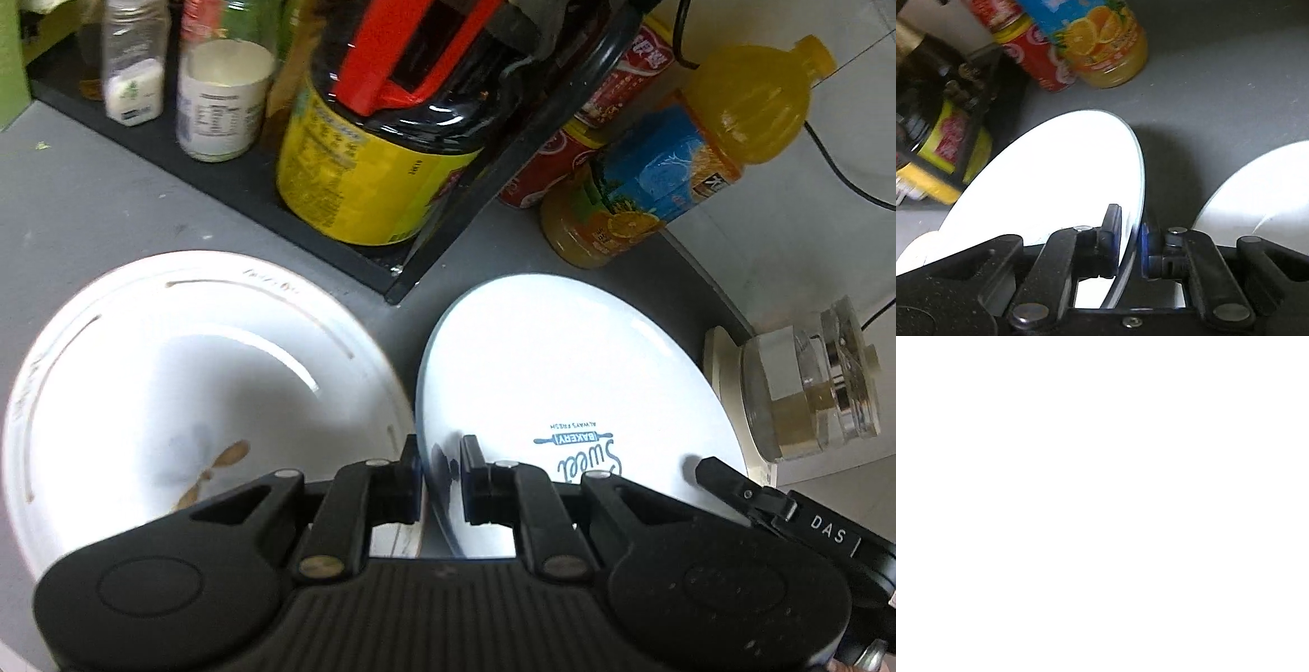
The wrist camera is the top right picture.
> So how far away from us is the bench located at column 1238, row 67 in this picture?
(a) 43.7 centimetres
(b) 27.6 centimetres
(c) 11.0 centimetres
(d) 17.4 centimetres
b
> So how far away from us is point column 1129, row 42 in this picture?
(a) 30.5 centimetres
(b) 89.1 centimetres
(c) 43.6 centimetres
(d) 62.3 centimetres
a
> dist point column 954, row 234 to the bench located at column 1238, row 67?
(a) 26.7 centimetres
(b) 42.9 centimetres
a
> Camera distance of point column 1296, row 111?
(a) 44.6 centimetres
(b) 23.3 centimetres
b
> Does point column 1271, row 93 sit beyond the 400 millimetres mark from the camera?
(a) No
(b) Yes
a
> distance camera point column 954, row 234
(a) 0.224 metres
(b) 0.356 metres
a
